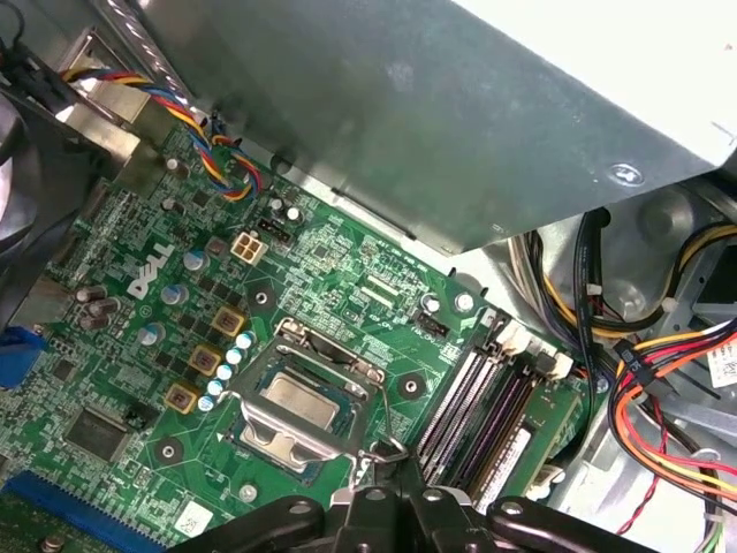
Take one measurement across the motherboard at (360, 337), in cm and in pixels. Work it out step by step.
Actual span: about 20.3 cm
Endpoints: (46, 342), (534, 335)
Span in the image = sqrt((534 - 46)^2 + (342 - 335)^2) = 488 px
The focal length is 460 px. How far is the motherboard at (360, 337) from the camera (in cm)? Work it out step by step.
Depth = focal length * actual span / span in the image = 460 * 20.3 / 488 = 19.1 cm
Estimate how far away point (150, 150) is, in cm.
17.7
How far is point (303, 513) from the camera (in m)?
0.092
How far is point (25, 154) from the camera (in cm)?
12.4
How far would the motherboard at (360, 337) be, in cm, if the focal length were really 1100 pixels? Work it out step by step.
Depth = focal length * actual span / span in the image = 1100 * 20.3 / 488 = 45.8 cm
